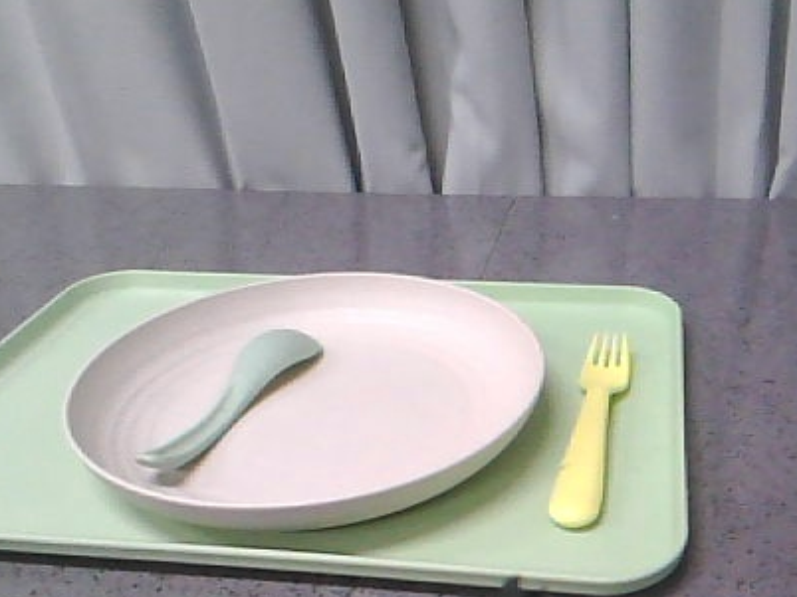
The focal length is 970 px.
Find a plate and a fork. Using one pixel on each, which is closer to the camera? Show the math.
Plate: pixel (421, 385), depth ≈ 51.9 cm
Fork: pixel (575, 502), depth ≈ 41.4 cm
Comparison: 41.4 < 51.9
Closer: fork
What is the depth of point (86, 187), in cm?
83.9
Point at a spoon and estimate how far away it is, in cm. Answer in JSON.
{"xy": [276, 350], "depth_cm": 52.2}
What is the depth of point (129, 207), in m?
0.788
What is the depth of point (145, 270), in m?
0.634
